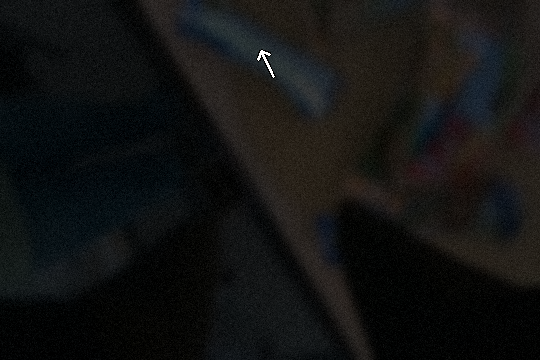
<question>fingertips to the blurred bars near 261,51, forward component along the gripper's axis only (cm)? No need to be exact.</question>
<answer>About 17 cm, forward only.</answer>
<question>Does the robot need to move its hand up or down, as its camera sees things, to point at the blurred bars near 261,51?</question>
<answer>In the picture, up.</answer>
